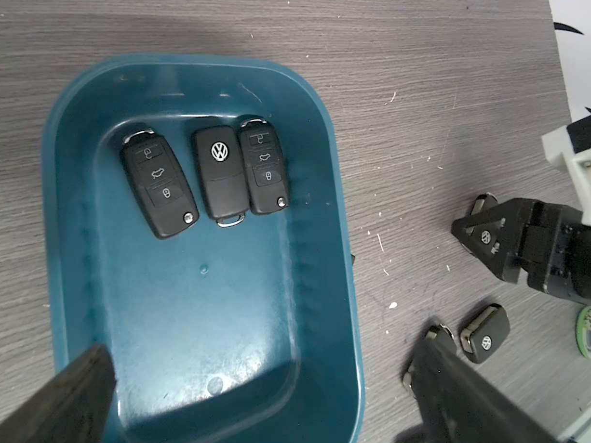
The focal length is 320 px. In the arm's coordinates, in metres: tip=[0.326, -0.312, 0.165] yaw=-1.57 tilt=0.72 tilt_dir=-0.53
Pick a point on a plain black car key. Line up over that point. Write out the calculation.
Plain black car key: at (214, 139)
Where the gripper would land: (174, 287)
Offset right in the picture ≈ 0.022 m
Offset up in the picture ≈ 0.096 m
Picture right, in the arm's axes = (cos(yaw), sin(yaw)) = (cos(-1.57), sin(-1.57)) = (0.001, -1.000)
Picture up, in the arm's axes = (-sin(yaw), cos(yaw)) = (1.000, 0.001)
Move = offset right * picture right + offset up * picture up = 0.022 * (0.001, -1.000) + 0.096 * (1.000, 0.001) = (0.096, -0.022) m
New position = tip + move = (0.326, -0.312) + (0.096, -0.022) = (0.422, -0.334) m
Distance to move = sqrt(0.096^2 + (-0.022)^2) = 0.098 m
Lined up before moving (within 0.02 m)? 0.098 >= 0.02, so no
